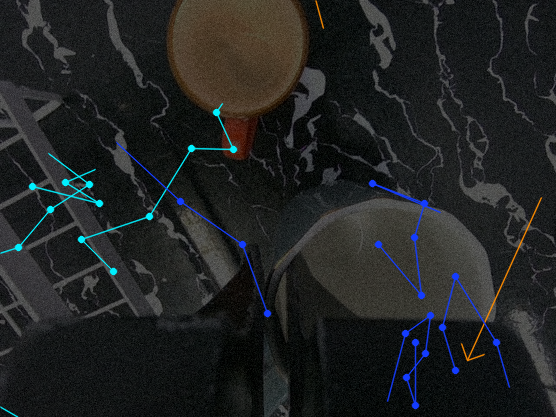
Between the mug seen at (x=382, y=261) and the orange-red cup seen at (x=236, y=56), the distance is 0.146 m.
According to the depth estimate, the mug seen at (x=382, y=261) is 0.186 m from the camera.
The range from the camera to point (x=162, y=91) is 0.213 m.
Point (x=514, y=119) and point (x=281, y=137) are 0.144 m apart.
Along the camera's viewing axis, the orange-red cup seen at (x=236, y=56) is 0.202 m out.
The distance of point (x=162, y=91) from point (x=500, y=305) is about 0.272 m.
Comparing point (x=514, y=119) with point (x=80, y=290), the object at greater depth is point (x=80, y=290).
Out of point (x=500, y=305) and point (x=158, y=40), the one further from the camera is point (x=500, y=305).
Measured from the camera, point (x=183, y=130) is 0.218 m away.
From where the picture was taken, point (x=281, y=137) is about 0.217 m away.
